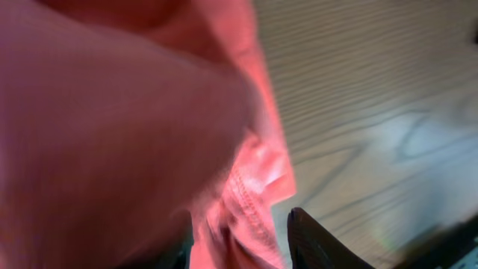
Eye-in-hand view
[request] How much more forward travel do the fingers need to be level with the wrinkled cloth located at 142,138? In centimeters, please. Leave out the unit.
[reply] 6.9
[request] What left/right and up/down correction puts the wrinkled cloth located at 142,138 dead ahead of the jaws? In centimeters, please.
[reply] left: 6.3; up: 0.1
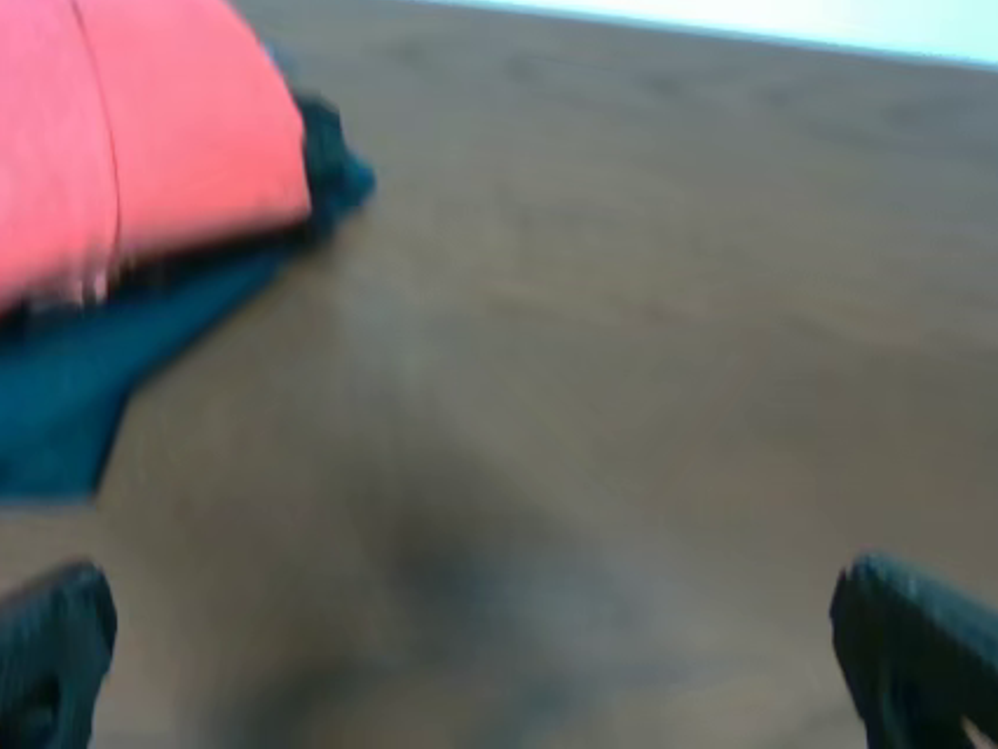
[request] How much more forward travel do the fingers need to be level with the wrinkled cloth located at 10,118? In centimeters, please. Leave out the unit.
[reply] 18.2
[request] What left/right and up/down correction puts the wrinkled cloth located at 10,118 dead ahead of the jaws? In centimeters, please.
[reply] left: 15.3; up: 2.5
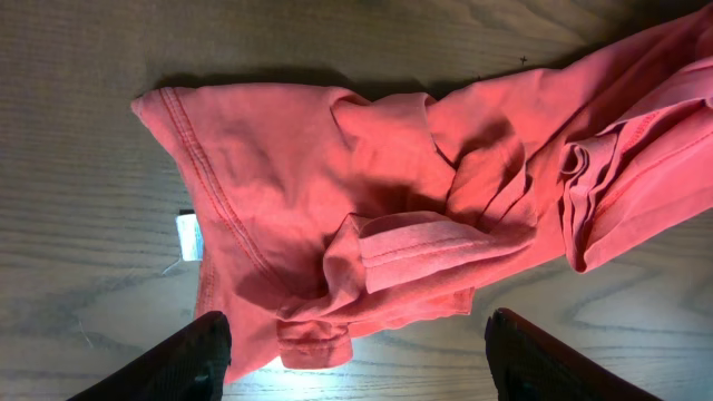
[request] How much more forward travel do the fingers need to be level with the small white tag located at 186,222? In centimeters, please. Leave out the unit.
[reply] 13.3
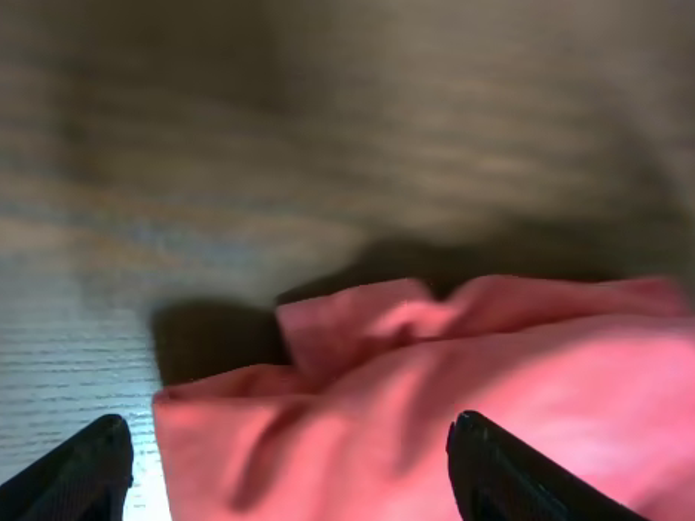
[request] How much more forward travel do the fingers need to be level with the wrinkled cloth located at 612,377? In centimeters, please. Leave out the unit.
[reply] 6.7
